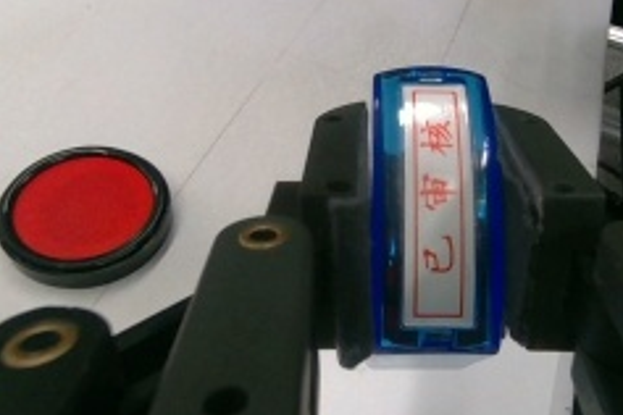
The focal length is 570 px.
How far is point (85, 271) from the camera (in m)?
0.227
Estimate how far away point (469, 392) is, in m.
0.237
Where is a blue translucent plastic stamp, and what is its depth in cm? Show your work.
Location: (437, 261)
Edge pixels: (437, 69), (437, 350)
Size in the image = 350 - 69 = 281 px
Actual size ≈ 5.2 cm
Depth = focal length × actual size / size in the image = 570 × 5.2 / 281 = 10.5 cm
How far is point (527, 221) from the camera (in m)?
0.090
